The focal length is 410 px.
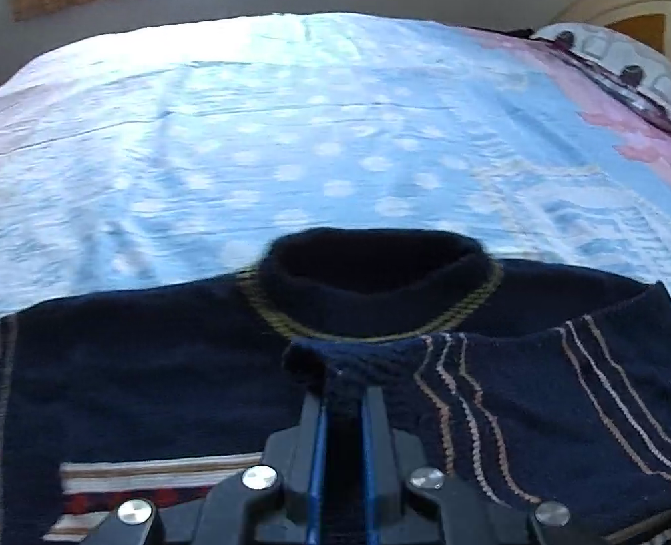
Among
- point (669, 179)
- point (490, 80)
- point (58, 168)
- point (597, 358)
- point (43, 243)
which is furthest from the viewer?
point (490, 80)

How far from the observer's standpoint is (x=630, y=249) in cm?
35.1

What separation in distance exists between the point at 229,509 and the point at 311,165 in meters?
0.370

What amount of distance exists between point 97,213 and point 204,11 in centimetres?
171.5

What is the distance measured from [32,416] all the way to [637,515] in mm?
367

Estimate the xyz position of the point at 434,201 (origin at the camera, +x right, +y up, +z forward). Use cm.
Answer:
(9.1, 6.6, 36.9)

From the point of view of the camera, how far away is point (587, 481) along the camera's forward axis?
179mm

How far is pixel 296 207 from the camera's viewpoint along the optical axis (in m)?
0.354

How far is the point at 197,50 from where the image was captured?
2.235 feet

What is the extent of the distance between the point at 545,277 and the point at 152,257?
30.5 cm

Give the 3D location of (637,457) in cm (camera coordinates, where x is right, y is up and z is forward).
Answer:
(18.7, -11.1, 18.2)

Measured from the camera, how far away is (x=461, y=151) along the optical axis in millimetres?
446

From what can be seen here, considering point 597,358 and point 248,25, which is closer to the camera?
point 597,358

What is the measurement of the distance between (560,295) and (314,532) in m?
0.274

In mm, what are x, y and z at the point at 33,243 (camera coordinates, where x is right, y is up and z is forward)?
(-286, 32, 311)

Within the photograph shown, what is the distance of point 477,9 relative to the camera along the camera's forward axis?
170.0 centimetres

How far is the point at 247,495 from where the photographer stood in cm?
6.9

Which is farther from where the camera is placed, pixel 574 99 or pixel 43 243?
pixel 574 99

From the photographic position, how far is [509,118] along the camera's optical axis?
53.7 centimetres

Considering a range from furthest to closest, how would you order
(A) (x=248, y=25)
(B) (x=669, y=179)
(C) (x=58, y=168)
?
(A) (x=248, y=25) > (B) (x=669, y=179) > (C) (x=58, y=168)

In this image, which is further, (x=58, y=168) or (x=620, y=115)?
(x=620, y=115)

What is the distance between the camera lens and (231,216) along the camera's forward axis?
34.3cm

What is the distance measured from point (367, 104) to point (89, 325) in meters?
0.439
